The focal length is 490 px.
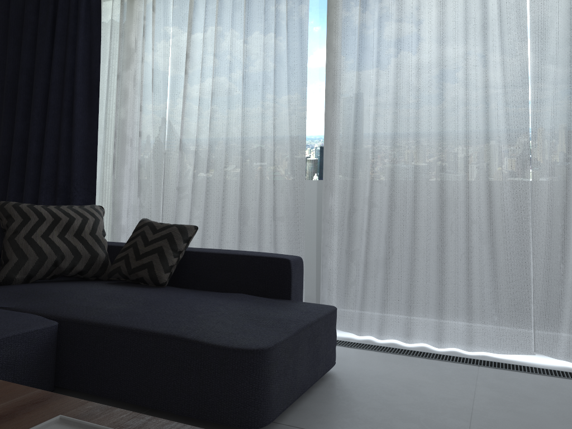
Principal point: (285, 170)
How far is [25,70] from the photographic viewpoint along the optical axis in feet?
13.6

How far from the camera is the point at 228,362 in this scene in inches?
63.7

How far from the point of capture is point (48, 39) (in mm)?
4082

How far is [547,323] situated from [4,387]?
8.03 ft

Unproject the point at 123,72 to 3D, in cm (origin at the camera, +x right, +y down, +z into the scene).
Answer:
(-126, -75, 382)

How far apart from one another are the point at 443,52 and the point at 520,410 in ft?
5.99

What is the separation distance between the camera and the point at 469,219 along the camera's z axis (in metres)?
2.69

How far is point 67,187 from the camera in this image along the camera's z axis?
3.94 meters

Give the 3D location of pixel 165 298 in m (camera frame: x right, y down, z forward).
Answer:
(-0.54, 0.57, 2.19)

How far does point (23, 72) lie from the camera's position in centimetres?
414

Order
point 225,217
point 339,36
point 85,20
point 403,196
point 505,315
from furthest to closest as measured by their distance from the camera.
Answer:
point 85,20
point 225,217
point 339,36
point 403,196
point 505,315

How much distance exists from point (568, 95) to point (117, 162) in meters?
3.01

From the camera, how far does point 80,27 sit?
3.94m

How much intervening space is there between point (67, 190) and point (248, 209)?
162 cm

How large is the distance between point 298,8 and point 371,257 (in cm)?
169

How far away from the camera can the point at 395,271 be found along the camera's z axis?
9.33 ft

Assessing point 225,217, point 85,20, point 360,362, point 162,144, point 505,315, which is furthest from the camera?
point 85,20

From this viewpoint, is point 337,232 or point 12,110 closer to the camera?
point 337,232

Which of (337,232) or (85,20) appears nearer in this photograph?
(337,232)

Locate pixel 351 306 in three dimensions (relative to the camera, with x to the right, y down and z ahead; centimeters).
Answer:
(39, 81, 293)

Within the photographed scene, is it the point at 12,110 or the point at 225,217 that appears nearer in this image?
the point at 225,217

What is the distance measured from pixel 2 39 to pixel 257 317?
377cm

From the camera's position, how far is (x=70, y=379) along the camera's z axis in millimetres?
1875
